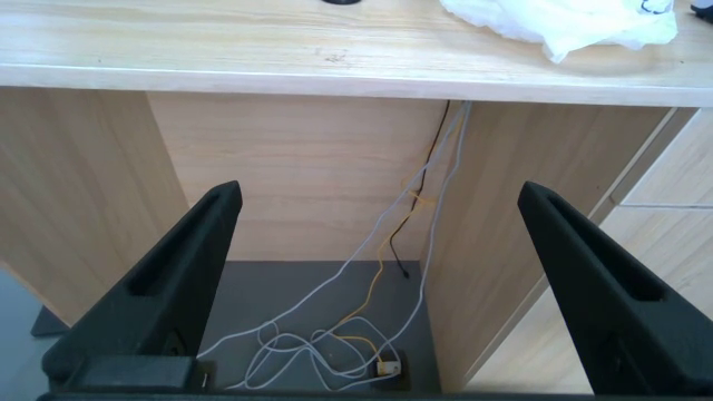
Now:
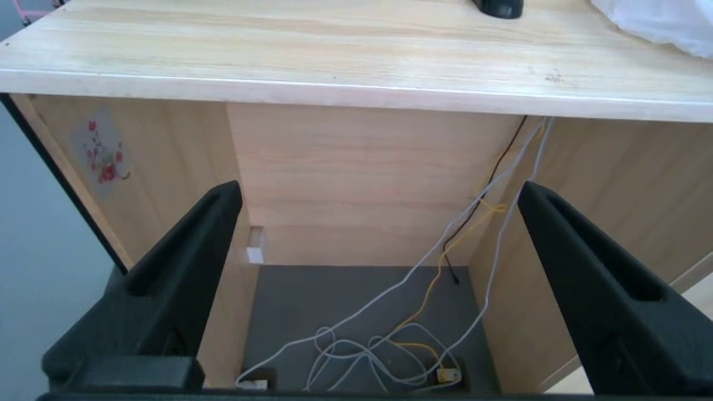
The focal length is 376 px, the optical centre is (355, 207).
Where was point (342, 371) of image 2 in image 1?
[282, 364]
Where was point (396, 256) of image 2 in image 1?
[345, 251]
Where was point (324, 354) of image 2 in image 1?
[265, 348]
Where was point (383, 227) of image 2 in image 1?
[326, 221]
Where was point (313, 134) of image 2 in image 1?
[238, 128]
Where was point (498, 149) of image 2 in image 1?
[426, 141]
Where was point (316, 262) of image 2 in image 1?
[267, 257]
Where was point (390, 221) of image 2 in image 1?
[332, 215]
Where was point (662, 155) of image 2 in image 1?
[542, 141]
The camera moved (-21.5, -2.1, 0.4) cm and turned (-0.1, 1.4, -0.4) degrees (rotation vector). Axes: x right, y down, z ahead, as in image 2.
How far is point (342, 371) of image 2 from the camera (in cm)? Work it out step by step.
In image 1: (282, 364)
Lens distortion: small
With the camera's turn undone = (282, 364) rotated by (0.1, -1.4, 0.4) degrees = (271, 363)
Parallax in x = 271 − 342 = -71 px
Pixels from centre = 271 − 355 = -84 px
Depth = (focal length × move right − pixels from centre × move ahead) ÷ parallax = (376 × (-21.5) − (-84) × 0.4) ÷ (-71) = (-8084 − (-33.6)) ÷ (-71) = -8050.4 ÷ (-71) = 113.4 cm
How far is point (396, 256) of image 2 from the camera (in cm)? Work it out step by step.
In image 1: (345, 251)
Lens distortion: small
With the camera's turn undone = (345, 251) rotated by (0.1, -1.4, 0.4) degrees = (335, 250)
Parallax in x = 335 − 396 = -61 px
Pixels from centre = 335 − 355 = -20 px
Depth = (focal length × move right − pixels from centre × move ahead) ÷ parallax = (376 × (-21.5) − (-20) × 0.4) ÷ (-61) = (-8084 − (-8)) ÷ (-61) = -8076 ÷ (-61) = 132.4 cm
